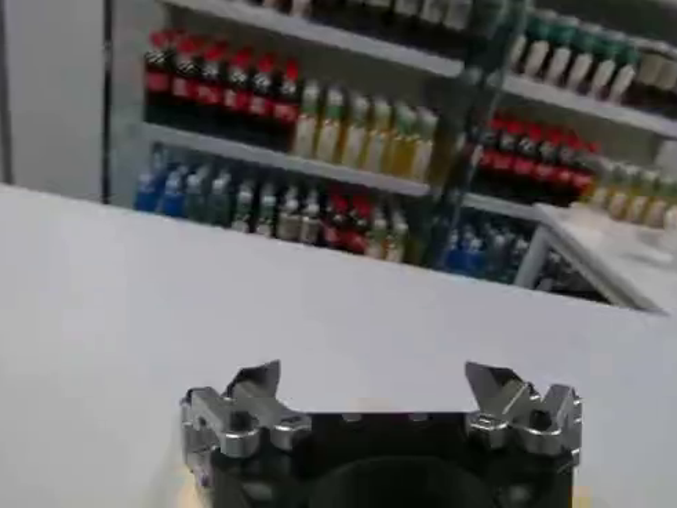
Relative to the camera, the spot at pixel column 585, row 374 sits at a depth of 0.536 metres.
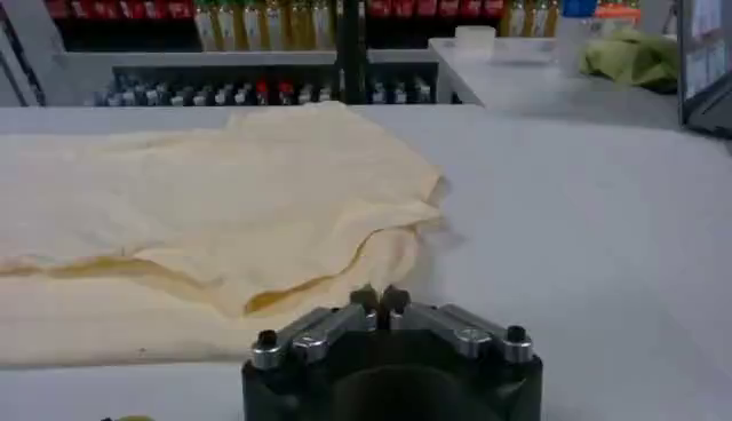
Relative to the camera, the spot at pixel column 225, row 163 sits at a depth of 0.402 metres.
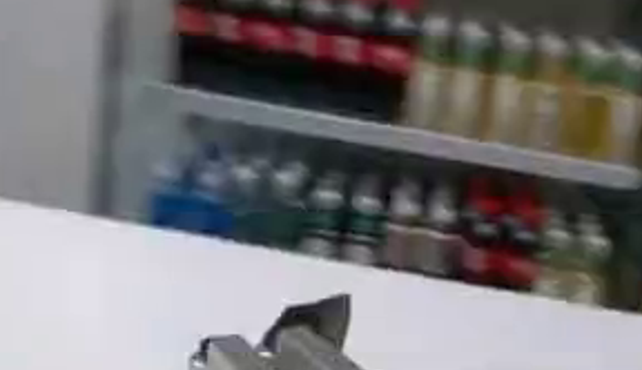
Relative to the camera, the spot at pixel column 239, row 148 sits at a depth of 1.550 metres.
